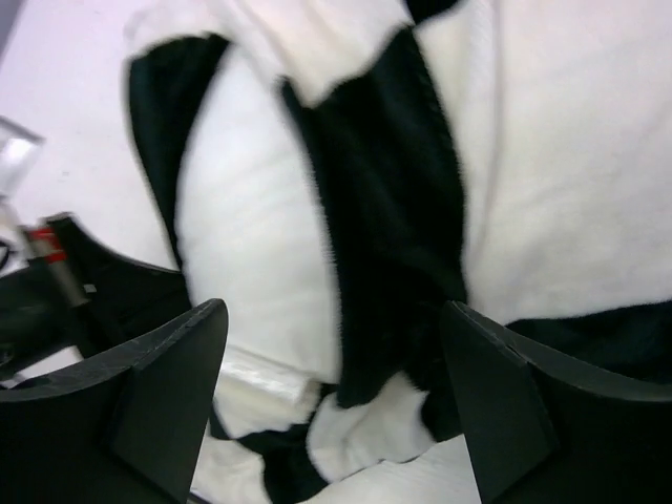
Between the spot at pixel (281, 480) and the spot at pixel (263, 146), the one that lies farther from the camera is the spot at pixel (281, 480).
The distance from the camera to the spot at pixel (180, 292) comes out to 11.4 in.
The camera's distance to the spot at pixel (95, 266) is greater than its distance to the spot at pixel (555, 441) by 6.9 in.
